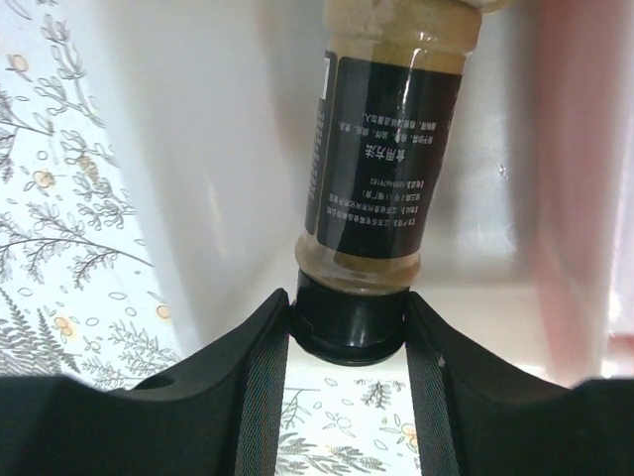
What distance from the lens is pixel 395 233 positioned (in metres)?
0.114

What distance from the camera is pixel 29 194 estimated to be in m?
0.234

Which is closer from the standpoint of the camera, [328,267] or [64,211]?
[328,267]

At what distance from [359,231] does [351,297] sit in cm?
2.0

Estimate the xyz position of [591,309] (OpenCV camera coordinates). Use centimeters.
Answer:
(6.3, 1.6, 9.1)

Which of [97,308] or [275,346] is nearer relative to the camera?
[275,346]

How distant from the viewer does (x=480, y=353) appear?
87 millimetres

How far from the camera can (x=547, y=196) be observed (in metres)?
0.146

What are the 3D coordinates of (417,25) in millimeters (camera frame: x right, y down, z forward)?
(23, -47, 93)

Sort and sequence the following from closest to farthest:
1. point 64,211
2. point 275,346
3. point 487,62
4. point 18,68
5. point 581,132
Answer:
point 581,132 < point 275,346 < point 487,62 < point 18,68 < point 64,211

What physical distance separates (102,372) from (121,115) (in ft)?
0.757

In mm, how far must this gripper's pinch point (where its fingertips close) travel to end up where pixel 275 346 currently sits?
40

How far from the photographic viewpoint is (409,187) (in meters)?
0.110

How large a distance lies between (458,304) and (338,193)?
0.089 meters

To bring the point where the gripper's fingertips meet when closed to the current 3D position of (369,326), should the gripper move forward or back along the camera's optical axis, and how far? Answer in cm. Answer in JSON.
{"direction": "back", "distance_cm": 2.5}

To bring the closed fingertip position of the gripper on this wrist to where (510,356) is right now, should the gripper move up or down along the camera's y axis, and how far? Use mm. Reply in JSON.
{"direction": "down", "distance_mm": 21}

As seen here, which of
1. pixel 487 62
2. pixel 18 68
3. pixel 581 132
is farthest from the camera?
pixel 18 68

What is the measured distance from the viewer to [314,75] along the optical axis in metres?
0.160

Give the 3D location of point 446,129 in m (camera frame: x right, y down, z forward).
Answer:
(0.034, -0.028, 0.109)

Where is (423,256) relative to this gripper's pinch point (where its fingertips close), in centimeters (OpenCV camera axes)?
(3.3, -1.3, 2.8)

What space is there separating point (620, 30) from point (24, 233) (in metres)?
0.279

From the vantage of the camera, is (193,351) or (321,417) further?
(321,417)

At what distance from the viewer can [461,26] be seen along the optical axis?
3.77 inches

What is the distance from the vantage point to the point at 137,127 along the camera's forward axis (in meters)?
0.103

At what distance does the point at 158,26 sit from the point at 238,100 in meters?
0.065

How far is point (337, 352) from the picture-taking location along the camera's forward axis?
0.127 metres

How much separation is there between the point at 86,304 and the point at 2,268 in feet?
0.185
